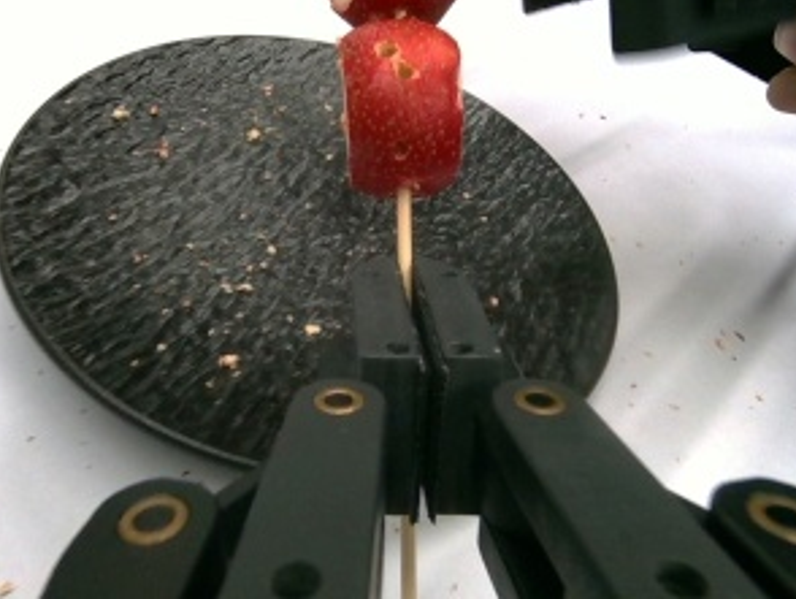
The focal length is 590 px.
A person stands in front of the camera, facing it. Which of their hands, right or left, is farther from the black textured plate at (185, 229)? Left
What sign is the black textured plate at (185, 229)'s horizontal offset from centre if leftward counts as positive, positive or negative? Positive
